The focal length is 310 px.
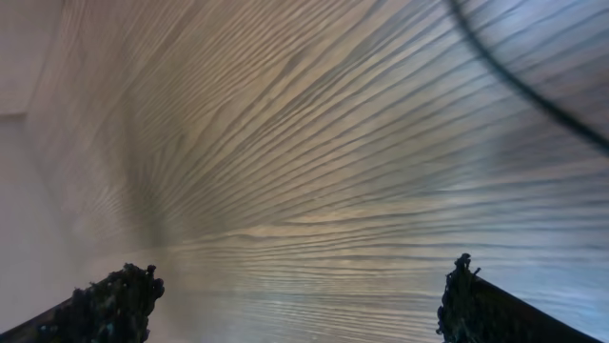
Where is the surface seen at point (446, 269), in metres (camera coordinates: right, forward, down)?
(0.094, 0.200, 0.064)

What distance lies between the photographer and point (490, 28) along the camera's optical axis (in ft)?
0.50

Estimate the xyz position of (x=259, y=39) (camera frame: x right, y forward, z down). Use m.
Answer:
(-0.033, 0.241, -0.102)

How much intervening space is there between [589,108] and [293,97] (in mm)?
170

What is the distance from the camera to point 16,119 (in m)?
0.73

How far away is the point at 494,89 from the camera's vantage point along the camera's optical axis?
6.22 inches

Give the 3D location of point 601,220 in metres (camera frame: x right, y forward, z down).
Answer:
(0.144, 0.147, 0.024)

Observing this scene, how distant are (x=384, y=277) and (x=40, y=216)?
33.98 inches

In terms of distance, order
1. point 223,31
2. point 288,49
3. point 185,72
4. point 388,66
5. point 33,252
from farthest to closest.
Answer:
point 33,252, point 185,72, point 223,31, point 288,49, point 388,66

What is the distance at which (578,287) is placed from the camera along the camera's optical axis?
15.9 centimetres

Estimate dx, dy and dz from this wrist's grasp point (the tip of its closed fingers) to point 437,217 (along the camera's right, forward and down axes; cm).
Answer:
(8.6, 9.9, -0.5)

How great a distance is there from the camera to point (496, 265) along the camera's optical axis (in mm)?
181

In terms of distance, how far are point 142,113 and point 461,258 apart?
0.38 metres

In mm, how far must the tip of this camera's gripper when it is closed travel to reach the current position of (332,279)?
181

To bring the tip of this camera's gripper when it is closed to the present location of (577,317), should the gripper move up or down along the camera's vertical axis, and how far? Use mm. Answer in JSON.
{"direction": "down", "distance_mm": 44}

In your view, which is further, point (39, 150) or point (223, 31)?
point (39, 150)

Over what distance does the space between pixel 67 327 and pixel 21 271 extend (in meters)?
0.89

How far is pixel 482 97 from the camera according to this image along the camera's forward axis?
16.2 centimetres

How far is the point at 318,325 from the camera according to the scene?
0.29 meters

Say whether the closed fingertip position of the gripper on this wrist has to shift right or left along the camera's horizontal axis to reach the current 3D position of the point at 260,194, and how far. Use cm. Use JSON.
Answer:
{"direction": "left", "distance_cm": 3.9}

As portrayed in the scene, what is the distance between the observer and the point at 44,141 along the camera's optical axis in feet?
2.25

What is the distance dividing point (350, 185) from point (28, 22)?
0.54 meters

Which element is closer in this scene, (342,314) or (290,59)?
(290,59)

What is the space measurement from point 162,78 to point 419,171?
286 millimetres

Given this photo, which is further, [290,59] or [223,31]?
[223,31]

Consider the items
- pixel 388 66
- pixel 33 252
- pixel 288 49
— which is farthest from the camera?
pixel 33 252

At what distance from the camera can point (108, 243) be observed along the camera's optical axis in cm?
60.6
